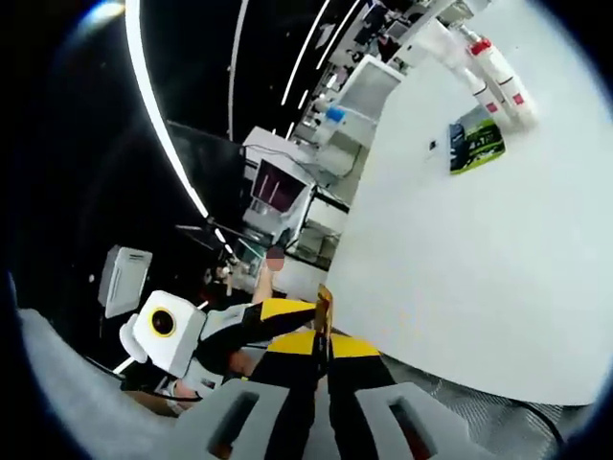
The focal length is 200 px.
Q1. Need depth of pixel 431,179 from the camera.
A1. 0.326 m

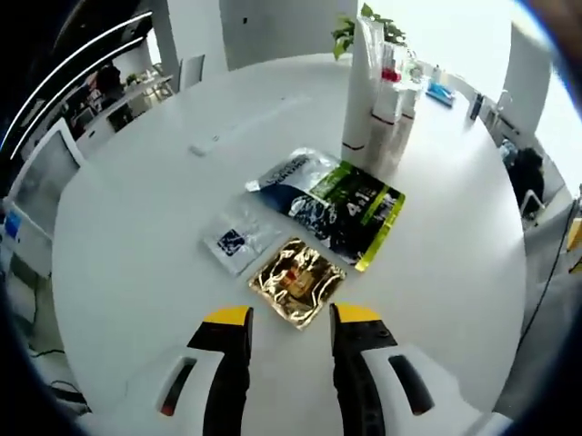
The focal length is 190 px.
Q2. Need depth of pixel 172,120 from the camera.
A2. 0.382 m

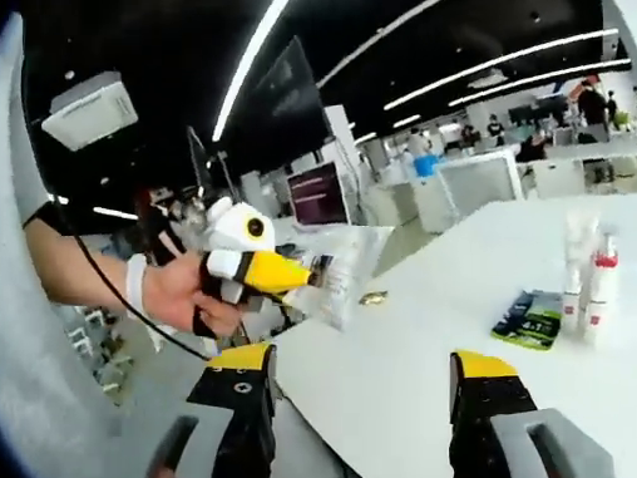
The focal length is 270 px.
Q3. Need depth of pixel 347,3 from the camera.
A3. 1.859 m

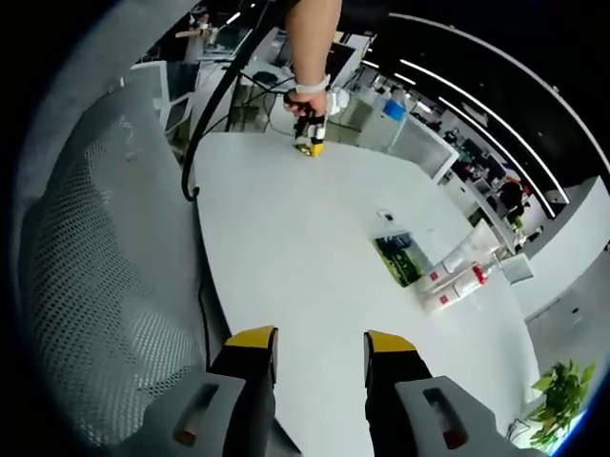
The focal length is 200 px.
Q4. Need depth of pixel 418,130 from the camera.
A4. 1.012 m

